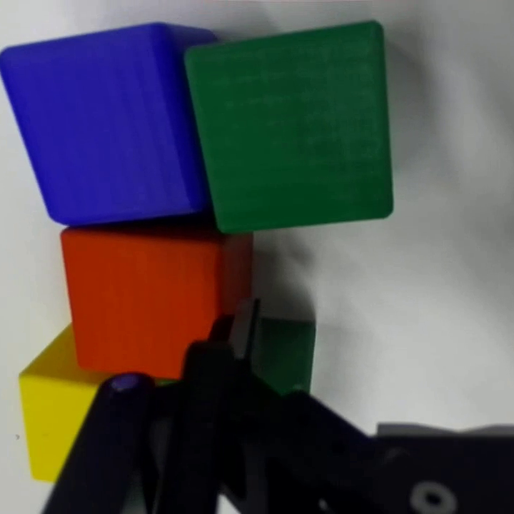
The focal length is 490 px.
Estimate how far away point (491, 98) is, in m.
0.167
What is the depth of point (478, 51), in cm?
16.2
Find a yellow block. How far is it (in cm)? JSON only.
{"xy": [58, 386], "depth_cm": 16.8}
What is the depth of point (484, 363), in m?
0.208
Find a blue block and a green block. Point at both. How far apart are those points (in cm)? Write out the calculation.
Blue block: at (96, 84), depth ≈ 12.8 cm
Green block: at (290, 88), depth ≈ 12.3 cm
Gap in the image plane ≈ 5.1 cm
Depth gap = 12.8 - 12.3 = 0.5 cm
Total distance = sqrt(gap in the image plane^2 + depth gap^2) = sqrt(5.1^2 + 0.5^2) = 5.1 cm
